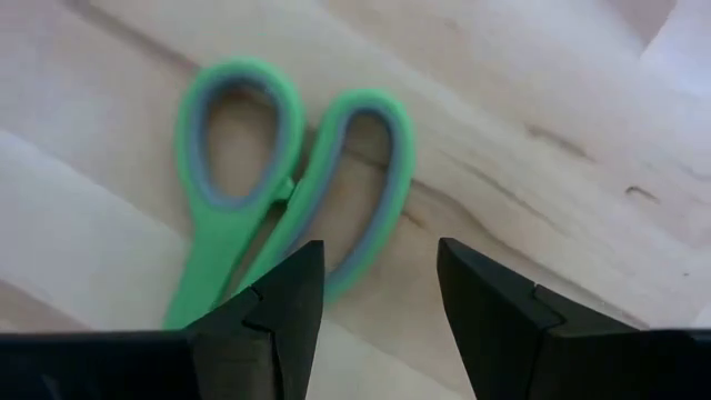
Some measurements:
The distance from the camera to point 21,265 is 0.121 m.
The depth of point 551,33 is 0.121 m.
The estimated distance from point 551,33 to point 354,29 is 0.066 m.
